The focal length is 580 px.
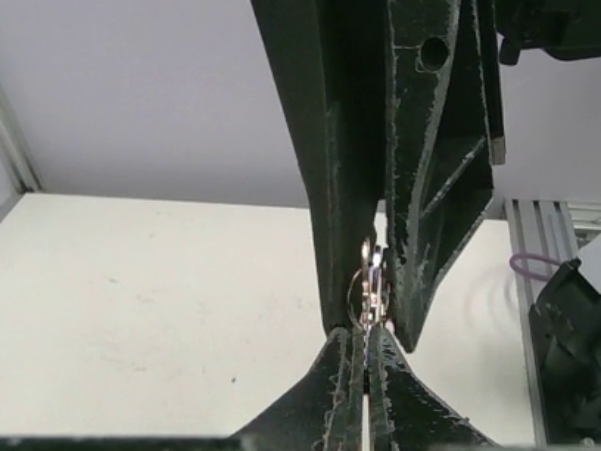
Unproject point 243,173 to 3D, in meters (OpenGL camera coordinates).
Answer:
(-0.080, 0.075, -0.868)

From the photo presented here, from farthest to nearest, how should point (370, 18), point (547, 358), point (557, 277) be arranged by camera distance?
point (547, 358), point (557, 277), point (370, 18)

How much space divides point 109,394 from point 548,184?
62.4cm

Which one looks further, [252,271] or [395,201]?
[252,271]

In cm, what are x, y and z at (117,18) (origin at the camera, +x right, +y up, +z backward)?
(-22.1, 25.1, -75.4)

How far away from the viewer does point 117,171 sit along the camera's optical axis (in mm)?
907

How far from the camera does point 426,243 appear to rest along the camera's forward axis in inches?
6.53

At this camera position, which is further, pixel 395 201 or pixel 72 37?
pixel 72 37

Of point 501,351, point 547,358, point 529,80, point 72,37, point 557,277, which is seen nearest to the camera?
point 557,277

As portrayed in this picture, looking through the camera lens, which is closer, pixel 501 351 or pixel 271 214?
pixel 501 351

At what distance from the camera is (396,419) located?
0.082m

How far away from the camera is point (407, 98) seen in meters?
0.157

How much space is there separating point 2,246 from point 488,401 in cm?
65.3

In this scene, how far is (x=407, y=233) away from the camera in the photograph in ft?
0.506

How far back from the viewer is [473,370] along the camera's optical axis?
592 mm

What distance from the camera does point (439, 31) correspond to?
6.07 inches

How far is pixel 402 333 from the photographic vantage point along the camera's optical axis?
0.506 ft

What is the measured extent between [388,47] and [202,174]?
743 mm

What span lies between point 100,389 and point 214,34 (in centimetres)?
43.7

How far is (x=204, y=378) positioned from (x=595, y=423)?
1.316ft

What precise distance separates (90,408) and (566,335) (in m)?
0.473

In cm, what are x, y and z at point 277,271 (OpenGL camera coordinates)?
(-2.7, -5.9, -73.1)

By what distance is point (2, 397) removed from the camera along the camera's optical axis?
620mm
